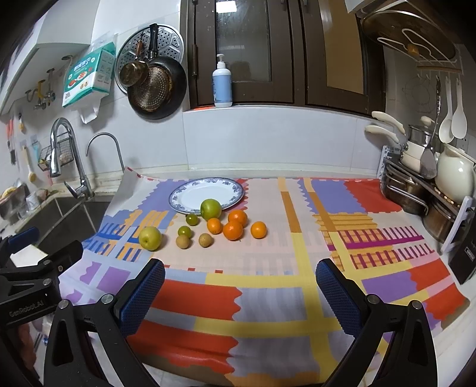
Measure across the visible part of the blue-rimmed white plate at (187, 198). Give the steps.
Physical size ≈ 22.0 cm
Edges: (168, 202), (242, 188)
Size in pixels = sqrt((242 - 168)^2 + (202 - 188)^2) = 75 px
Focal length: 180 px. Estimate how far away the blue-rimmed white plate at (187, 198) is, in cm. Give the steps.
Depth = focal length * physical size / size in pixels = 180 * 22.0 / 75 = 52.8 cm
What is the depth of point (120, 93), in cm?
48.0
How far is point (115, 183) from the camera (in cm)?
65.8
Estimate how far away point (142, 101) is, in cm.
46.6
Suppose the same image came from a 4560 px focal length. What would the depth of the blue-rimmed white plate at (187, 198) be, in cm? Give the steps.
Depth = focal length * physical size / size in pixels = 4560 * 22.0 / 75 = 1337.6 cm
